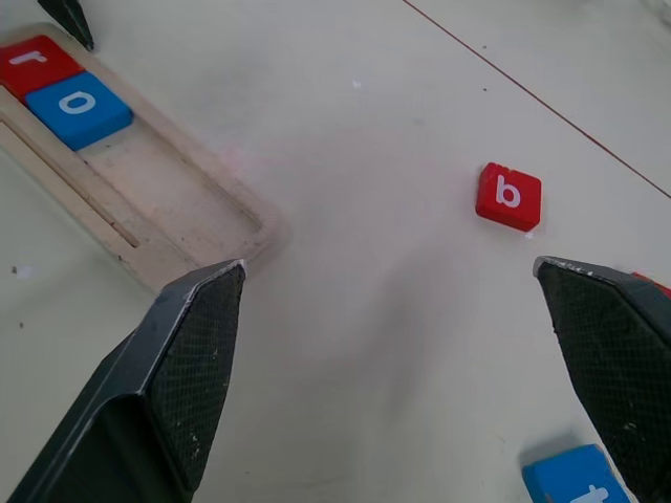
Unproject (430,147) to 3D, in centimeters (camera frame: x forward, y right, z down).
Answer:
(22.5, 5.5, -5.6)

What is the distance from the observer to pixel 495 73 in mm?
270

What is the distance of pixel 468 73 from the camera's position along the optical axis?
26.5 cm

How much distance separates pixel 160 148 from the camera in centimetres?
18.5

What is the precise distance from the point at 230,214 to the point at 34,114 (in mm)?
96

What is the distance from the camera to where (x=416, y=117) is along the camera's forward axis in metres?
0.23

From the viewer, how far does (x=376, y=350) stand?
0.528ft

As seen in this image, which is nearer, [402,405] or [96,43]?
[402,405]

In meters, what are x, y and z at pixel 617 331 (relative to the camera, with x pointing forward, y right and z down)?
(0.072, 0.051, 0.015)

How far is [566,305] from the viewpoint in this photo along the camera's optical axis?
0.09 m

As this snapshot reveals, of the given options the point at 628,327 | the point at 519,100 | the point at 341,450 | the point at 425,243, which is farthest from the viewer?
the point at 519,100

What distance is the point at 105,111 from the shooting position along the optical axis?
0.596 feet

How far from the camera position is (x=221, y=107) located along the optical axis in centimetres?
20.4

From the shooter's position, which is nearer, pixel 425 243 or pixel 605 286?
pixel 605 286

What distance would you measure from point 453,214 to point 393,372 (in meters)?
0.09

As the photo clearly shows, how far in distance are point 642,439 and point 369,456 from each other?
0.09 m

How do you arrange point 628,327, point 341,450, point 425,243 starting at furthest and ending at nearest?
point 425,243 → point 341,450 → point 628,327

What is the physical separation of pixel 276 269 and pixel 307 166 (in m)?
0.06

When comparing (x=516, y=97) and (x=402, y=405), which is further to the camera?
(x=516, y=97)

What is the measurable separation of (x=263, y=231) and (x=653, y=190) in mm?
231

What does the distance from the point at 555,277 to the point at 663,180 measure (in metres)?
0.22

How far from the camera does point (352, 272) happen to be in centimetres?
17.5

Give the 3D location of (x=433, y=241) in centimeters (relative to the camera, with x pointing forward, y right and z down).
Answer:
(19.3, 4.8, -0.4)
